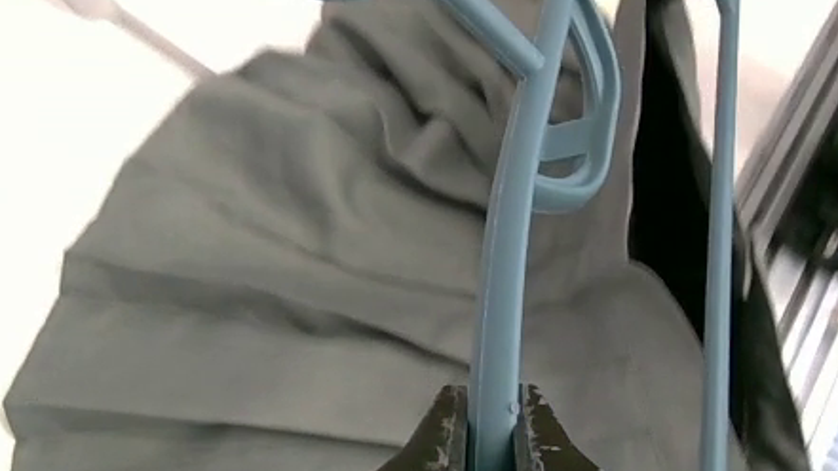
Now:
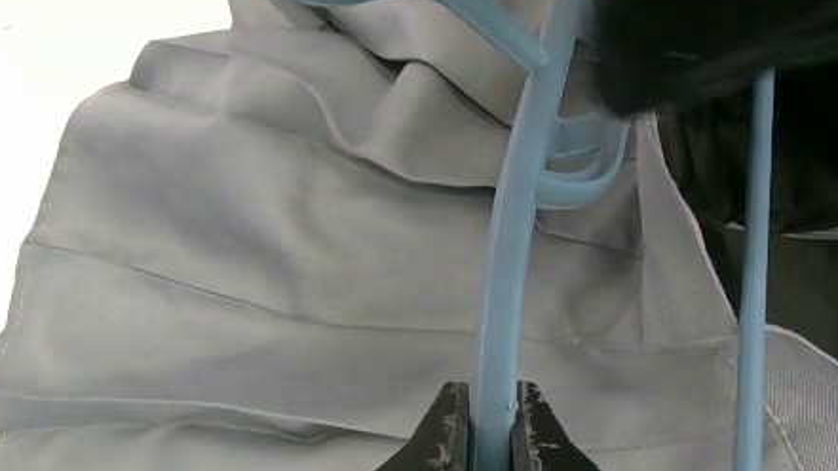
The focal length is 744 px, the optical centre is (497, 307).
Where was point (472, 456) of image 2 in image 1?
on the gripper
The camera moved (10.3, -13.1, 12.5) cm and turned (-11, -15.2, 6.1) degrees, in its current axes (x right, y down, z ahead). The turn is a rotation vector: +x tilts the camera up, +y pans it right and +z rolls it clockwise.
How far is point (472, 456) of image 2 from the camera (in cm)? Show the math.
In image 1: it moves with the camera, so can't triangulate
Estimated depth ≈ 11.7 cm
